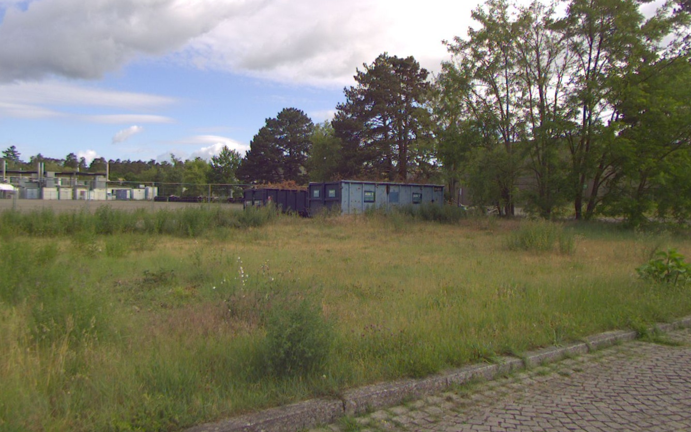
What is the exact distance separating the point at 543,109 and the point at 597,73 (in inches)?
83.8

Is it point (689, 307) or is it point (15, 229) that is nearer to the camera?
point (689, 307)

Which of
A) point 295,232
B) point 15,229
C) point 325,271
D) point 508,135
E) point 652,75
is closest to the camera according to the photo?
point 325,271

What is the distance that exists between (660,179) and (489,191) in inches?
312

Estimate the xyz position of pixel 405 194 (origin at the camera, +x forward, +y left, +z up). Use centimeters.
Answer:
(2438, -277, 97)

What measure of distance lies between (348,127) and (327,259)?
5004 cm

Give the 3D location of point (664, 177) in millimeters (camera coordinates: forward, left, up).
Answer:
(17514, -10346, 1227)

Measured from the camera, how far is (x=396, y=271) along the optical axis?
31.3 feet

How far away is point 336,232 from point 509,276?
8.65 meters

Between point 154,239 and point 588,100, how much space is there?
14500 mm

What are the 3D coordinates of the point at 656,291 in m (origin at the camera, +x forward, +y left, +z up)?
(7.54, -4.28, -0.99)

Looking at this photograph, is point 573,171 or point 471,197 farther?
point 471,197

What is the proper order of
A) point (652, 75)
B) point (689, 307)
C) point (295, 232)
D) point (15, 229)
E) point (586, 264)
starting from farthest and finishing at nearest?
point (652, 75), point (295, 232), point (15, 229), point (586, 264), point (689, 307)

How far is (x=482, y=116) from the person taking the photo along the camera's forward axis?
68.4ft

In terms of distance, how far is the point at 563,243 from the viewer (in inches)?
522

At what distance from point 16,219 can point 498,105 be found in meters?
20.3

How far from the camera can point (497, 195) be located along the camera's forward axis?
67.7 feet

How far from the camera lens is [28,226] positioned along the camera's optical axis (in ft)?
44.4

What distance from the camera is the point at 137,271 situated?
866 cm

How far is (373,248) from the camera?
1339cm

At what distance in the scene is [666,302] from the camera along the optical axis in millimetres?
7178

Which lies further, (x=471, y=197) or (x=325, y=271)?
(x=471, y=197)

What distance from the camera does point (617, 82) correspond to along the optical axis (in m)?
21.3
